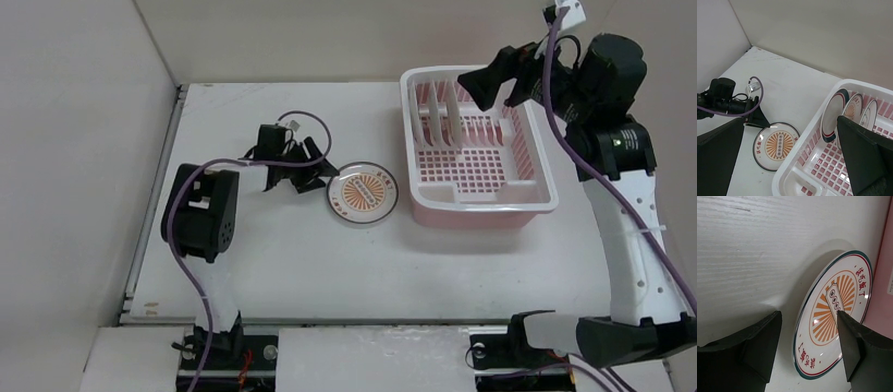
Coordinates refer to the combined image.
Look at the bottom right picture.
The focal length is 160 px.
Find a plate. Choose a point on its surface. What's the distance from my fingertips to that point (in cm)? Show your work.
Where the fingertips would meet: pixel (807, 313), depth: about 14.9 cm
Plate: pixel (831, 319), depth: about 22.2 cm
Ahead = object depth - fingertip depth = 22.2 - 14.9 = 7.3 cm
Right of the fingertips: about 3.0 cm
Down from the fingertips: about 1.5 cm
Total distance = sqrt(ahead^2 + right^2 + down^2) = sqrt(7.3^2 + 3.0^2 + 1.5^2) = 8.0 cm
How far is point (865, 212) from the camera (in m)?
0.212
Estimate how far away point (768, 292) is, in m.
0.134
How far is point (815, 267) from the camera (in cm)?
17.0
